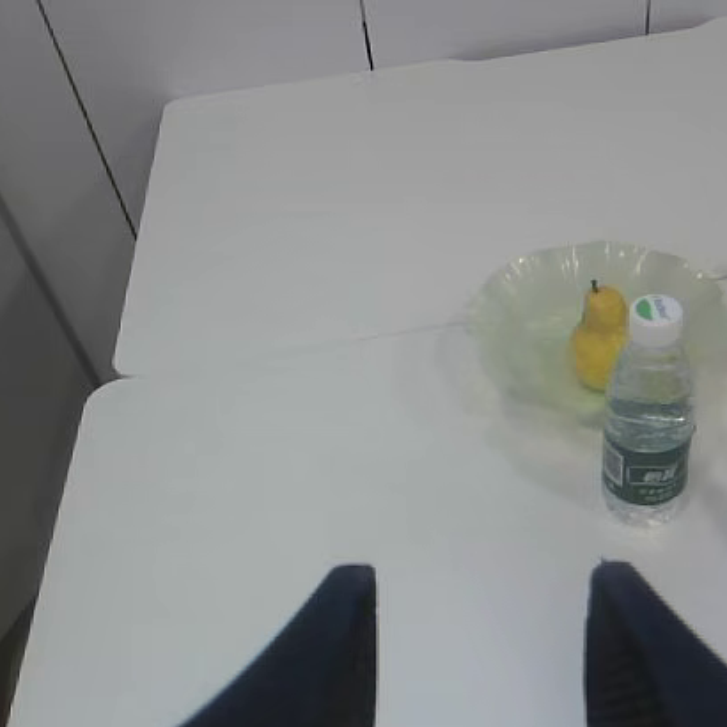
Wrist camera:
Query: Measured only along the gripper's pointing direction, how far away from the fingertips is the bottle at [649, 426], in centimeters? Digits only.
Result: 40.8
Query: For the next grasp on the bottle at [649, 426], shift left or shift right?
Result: right
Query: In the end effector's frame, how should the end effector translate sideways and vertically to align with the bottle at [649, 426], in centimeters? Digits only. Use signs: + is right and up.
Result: 11.3, -14.3
